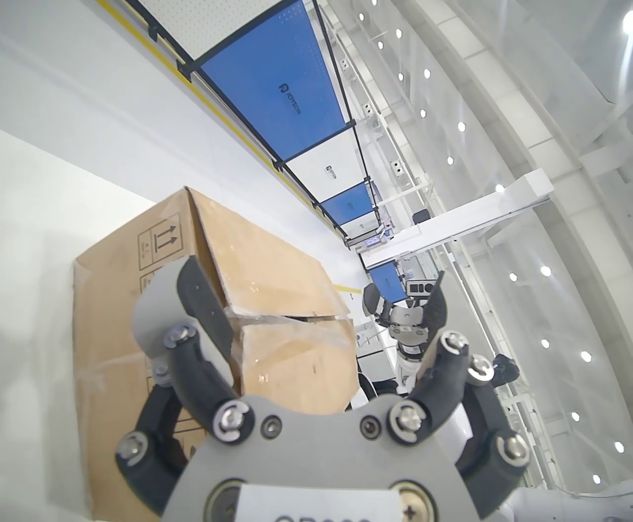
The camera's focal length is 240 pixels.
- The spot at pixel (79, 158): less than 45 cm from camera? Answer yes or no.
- no
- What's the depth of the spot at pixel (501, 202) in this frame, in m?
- 6.616 m
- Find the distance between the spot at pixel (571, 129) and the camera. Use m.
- 5.525 m
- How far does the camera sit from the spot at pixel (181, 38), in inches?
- 62.3 in
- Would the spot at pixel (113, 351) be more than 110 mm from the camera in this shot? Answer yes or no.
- yes
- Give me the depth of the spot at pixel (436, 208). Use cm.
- 824.6 cm
